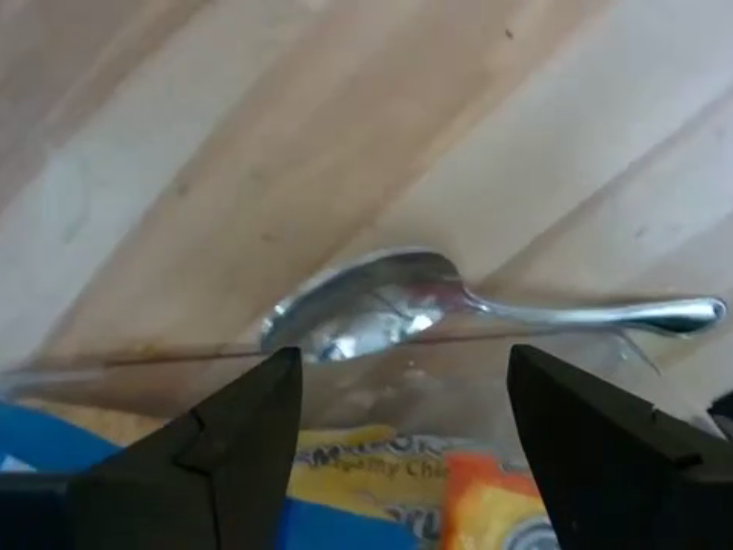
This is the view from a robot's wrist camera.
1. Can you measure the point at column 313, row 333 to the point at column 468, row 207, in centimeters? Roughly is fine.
5 centimeters
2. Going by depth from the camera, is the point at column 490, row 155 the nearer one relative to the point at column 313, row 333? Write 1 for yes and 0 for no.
1
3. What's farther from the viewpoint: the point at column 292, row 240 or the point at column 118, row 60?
the point at column 292, row 240
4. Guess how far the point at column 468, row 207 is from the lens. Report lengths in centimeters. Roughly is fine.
13 centimeters
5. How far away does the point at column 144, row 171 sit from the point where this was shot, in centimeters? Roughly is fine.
10 centimeters
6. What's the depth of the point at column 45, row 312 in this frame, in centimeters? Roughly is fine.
12 centimeters
